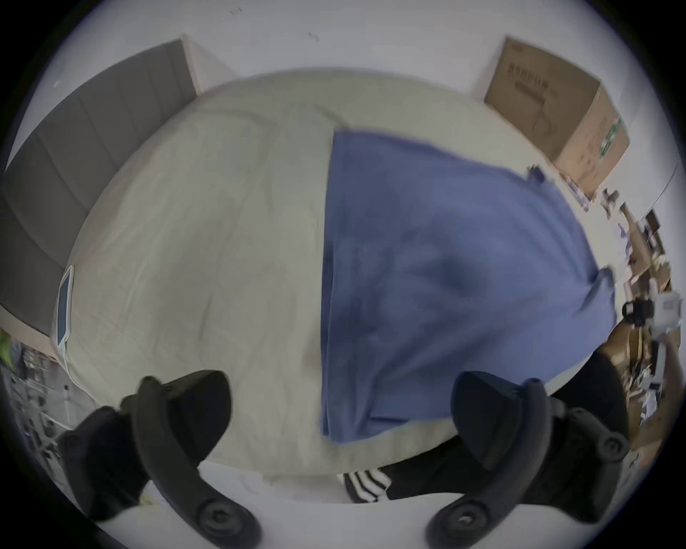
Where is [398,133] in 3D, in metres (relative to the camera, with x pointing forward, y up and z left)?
(0.282, 0.239, -0.092)

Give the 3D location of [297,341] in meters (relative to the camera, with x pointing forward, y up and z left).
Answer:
(0.152, -0.052, 0.037)

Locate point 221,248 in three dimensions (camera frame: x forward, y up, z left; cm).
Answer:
(17.6, 2.6, 12.1)

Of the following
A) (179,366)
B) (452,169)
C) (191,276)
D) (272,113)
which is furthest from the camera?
(272,113)

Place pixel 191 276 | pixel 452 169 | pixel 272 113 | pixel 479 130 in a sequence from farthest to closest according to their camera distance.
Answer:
pixel 479 130 > pixel 272 113 > pixel 452 169 > pixel 191 276

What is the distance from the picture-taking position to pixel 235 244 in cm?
17.9

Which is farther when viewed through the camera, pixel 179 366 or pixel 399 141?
pixel 399 141

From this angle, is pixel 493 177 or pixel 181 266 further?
pixel 493 177

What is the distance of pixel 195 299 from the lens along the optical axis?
154mm

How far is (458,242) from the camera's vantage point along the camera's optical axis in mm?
197

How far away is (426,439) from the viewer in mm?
138

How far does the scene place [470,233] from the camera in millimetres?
205

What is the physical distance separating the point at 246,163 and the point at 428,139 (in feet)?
0.995

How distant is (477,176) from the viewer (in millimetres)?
257

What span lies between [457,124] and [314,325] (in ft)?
1.813

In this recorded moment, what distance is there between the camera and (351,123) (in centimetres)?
28.5

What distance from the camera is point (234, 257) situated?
17.4 centimetres

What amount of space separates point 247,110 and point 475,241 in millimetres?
498

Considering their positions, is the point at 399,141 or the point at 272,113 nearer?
the point at 399,141

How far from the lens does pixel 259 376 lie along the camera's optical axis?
0.138 m

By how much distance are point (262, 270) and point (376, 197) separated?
5.50 inches

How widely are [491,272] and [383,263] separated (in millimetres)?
127

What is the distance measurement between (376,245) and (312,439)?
184 mm
